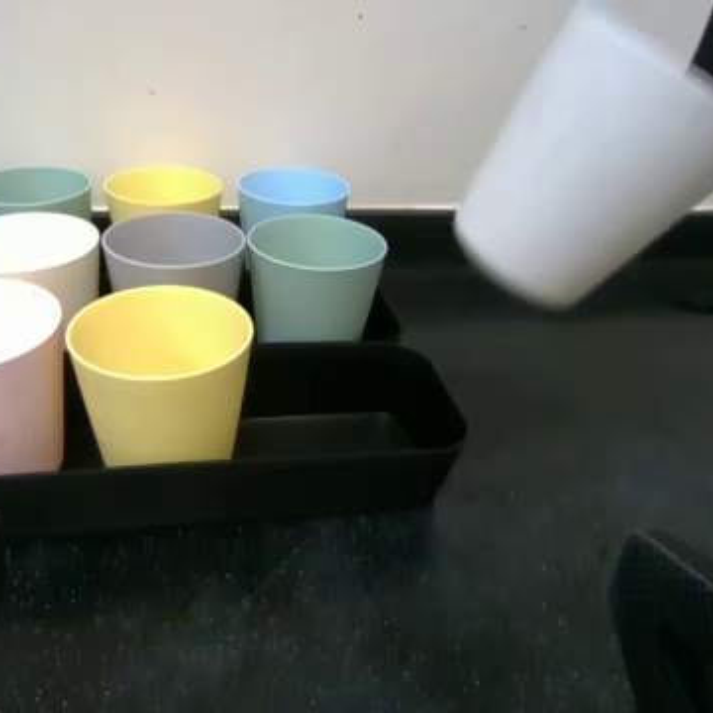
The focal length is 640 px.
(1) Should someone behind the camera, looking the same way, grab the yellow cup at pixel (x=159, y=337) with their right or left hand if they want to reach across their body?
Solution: right
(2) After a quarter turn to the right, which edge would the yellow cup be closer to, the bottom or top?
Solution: top
